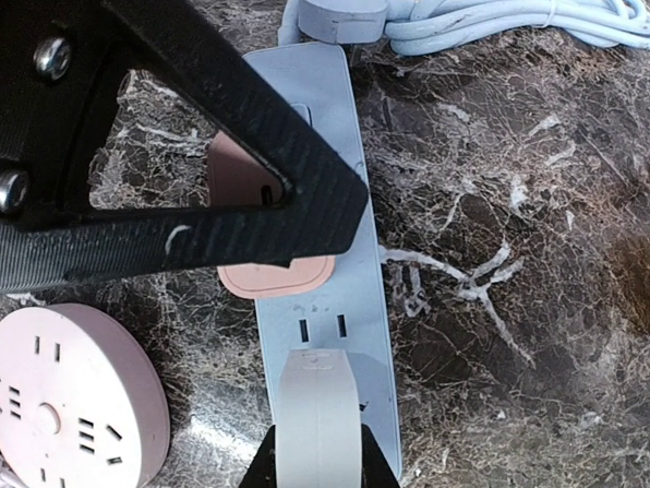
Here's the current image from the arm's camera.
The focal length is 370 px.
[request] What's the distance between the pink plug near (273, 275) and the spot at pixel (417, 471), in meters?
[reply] ~0.123 m.
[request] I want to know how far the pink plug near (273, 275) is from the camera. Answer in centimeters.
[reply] ~8.2 cm.
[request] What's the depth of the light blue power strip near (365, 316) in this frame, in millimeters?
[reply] ~122 mm.
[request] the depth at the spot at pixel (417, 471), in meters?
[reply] ~0.142 m.
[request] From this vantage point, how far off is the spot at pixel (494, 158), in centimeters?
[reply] ~15.5 cm.
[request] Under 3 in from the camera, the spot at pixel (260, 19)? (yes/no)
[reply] No.
